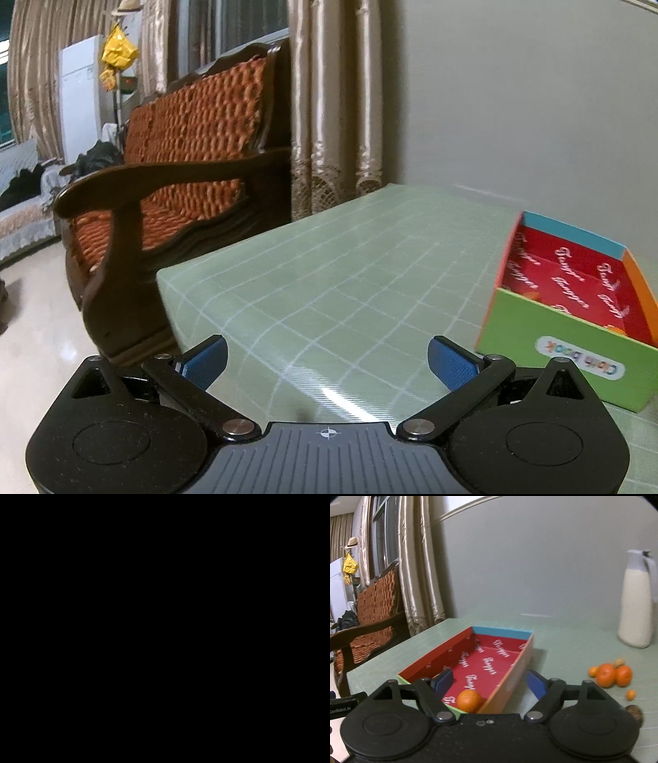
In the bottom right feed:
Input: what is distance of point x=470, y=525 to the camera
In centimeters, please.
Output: 55cm
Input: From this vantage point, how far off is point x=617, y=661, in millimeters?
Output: 238mm
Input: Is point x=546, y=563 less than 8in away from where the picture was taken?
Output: no
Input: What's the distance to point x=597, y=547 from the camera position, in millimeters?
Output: 349mm
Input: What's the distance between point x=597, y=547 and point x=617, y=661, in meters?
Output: 0.37m
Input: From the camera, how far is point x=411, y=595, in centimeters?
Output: 68cm
